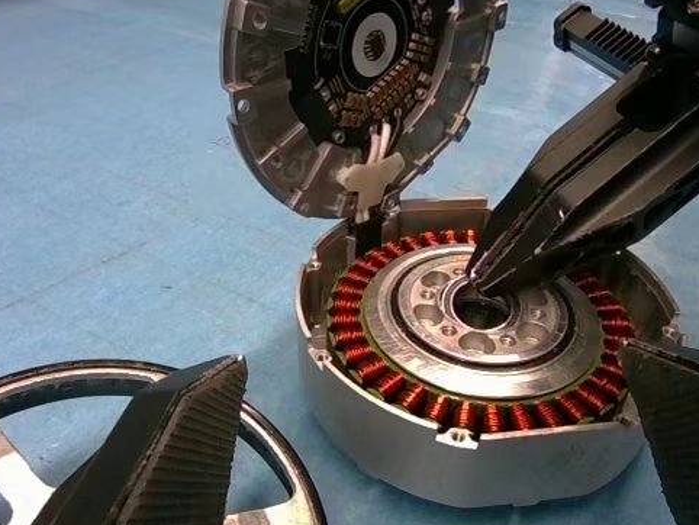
farther from camera (the spot at 115,60 vs the spoked rotor seen at 271,519): The spot at 115,60.
farther from camera (the spot at 518,380 vs the spot at 680,405): The spot at 518,380.
farther from camera (the spot at 234,94 vs the spot at 277,329): The spot at 277,329.
farther from camera (the spot at 128,260 vs the spot at 403,116): The spot at 128,260.
direct distance the spot at 680,405–the spoked rotor seen at 271,519: 8 cm.
